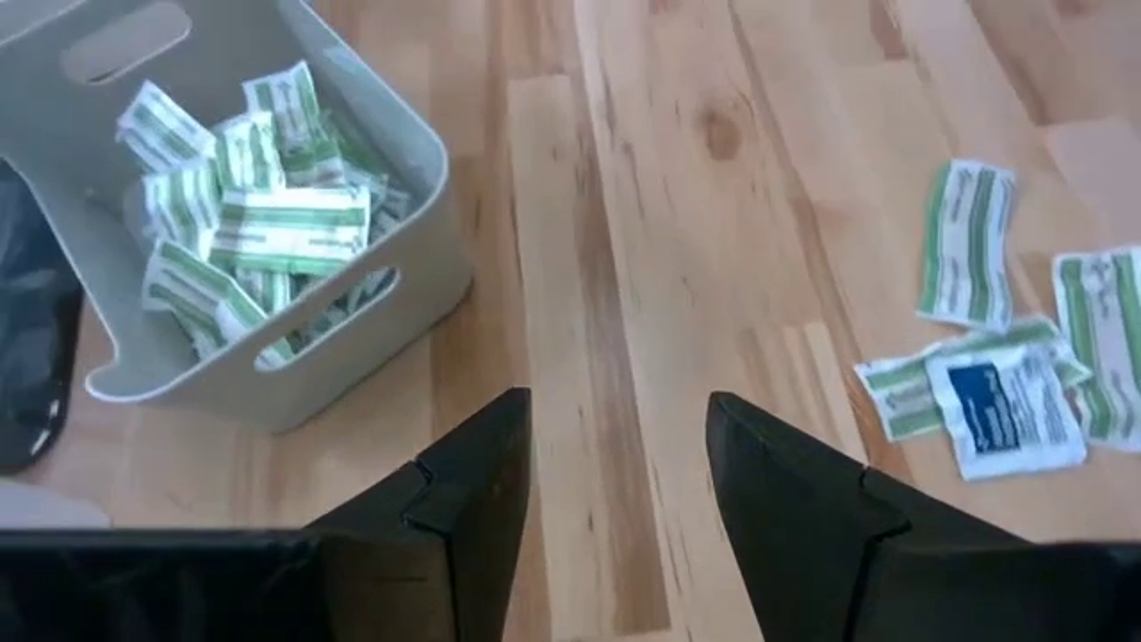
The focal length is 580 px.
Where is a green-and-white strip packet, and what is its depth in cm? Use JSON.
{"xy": [965, 300], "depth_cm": 25.1}
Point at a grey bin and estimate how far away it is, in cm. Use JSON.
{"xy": [252, 36], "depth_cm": 28.8}
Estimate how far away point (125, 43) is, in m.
0.332
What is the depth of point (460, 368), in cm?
25.8
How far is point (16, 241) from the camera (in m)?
0.279
